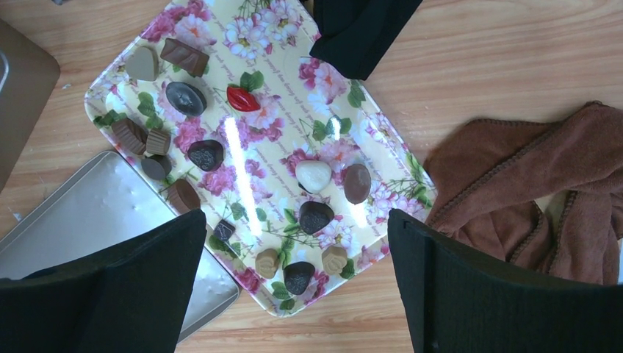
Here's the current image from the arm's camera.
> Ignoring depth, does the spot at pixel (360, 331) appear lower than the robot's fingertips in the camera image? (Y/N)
Y
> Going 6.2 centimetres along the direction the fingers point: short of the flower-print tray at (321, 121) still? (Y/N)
Y
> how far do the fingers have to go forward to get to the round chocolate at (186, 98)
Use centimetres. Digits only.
14.8
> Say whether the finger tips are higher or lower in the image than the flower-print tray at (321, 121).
lower
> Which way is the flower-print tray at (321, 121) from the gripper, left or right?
right
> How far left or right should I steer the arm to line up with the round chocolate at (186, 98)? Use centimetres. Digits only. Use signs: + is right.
-10.2
